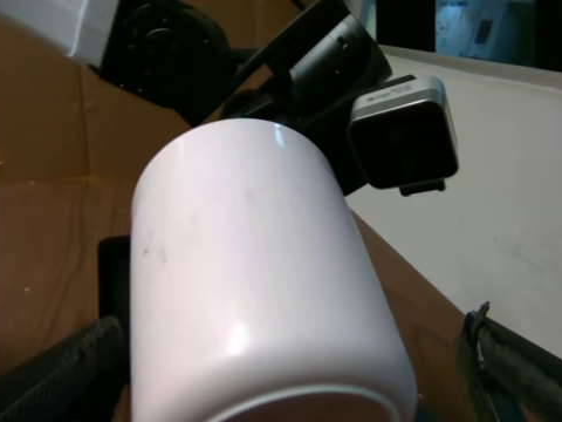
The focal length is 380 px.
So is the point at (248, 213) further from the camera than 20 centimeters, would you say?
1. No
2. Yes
1
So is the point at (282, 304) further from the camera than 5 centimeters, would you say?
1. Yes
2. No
1
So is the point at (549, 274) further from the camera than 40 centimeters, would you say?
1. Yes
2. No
1
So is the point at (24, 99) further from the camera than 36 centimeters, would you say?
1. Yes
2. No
1
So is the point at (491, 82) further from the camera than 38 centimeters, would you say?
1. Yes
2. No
1
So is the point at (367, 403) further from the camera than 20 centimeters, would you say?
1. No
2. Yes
1
